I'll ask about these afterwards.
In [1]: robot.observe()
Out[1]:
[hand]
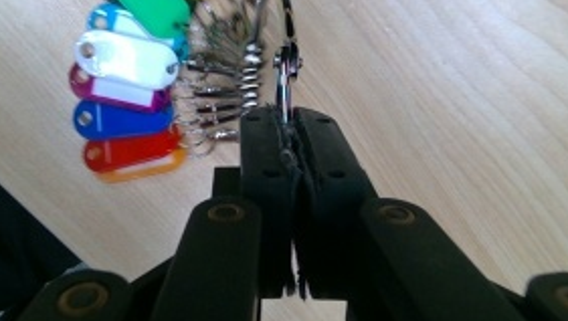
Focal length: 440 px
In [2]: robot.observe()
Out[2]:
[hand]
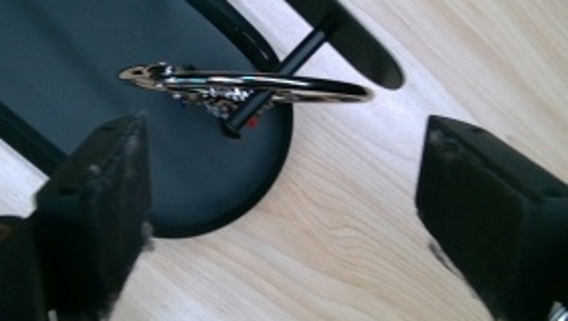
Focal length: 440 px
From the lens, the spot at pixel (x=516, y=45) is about 34.7 cm away.
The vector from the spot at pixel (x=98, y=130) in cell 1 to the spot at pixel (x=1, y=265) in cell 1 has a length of 14.4 cm.
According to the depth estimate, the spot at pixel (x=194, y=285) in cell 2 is 31.6 cm from the camera.
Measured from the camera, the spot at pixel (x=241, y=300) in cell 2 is 32.4 cm away.
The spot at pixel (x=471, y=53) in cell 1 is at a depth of 22.2 cm.
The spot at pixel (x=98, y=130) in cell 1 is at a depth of 19.6 cm.
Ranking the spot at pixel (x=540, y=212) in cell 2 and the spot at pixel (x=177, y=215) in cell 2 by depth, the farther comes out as the spot at pixel (x=177, y=215) in cell 2.
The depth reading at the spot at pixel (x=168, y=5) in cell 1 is 18.1 cm.
